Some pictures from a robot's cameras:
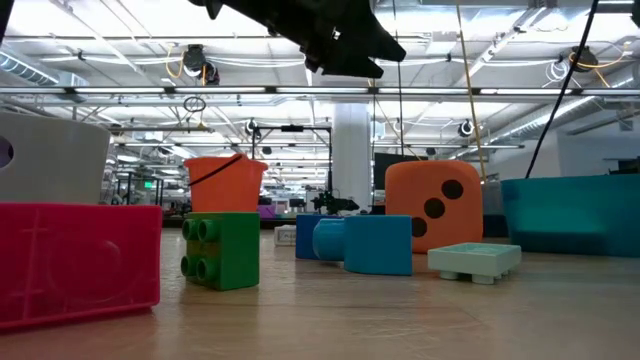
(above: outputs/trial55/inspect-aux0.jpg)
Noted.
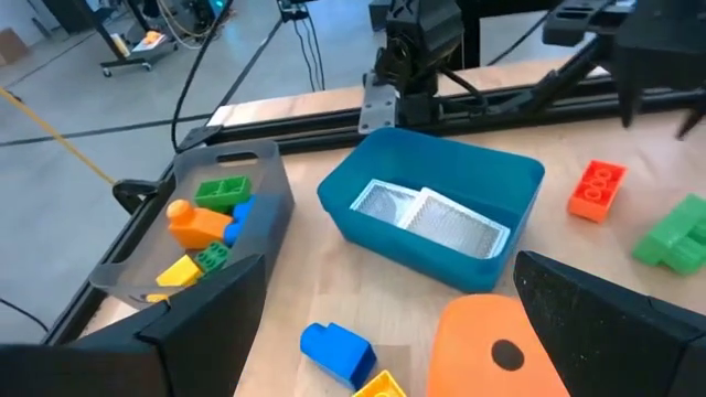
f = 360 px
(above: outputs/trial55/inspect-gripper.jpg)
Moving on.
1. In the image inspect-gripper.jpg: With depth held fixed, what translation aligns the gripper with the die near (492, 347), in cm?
right 6.8 cm, down 9.2 cm
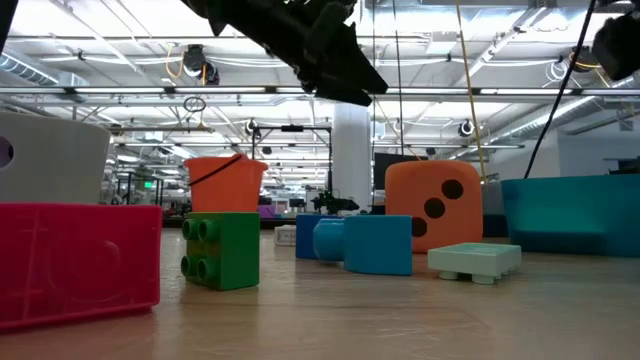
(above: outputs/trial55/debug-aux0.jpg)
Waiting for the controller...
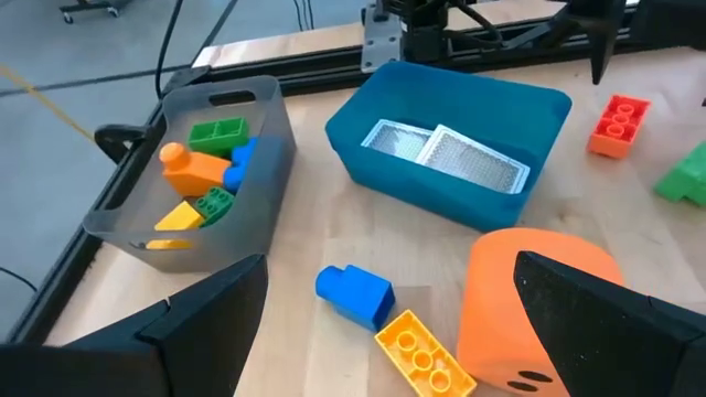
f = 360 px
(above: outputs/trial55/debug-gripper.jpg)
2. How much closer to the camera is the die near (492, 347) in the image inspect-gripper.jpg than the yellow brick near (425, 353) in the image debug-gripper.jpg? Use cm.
3.4 cm
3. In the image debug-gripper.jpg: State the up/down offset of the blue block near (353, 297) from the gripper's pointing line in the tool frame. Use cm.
down 9.9 cm
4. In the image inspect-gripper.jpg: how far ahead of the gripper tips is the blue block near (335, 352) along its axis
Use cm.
12.0 cm
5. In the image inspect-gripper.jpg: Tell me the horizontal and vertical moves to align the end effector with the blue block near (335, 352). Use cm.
left 2.6 cm, down 14.5 cm
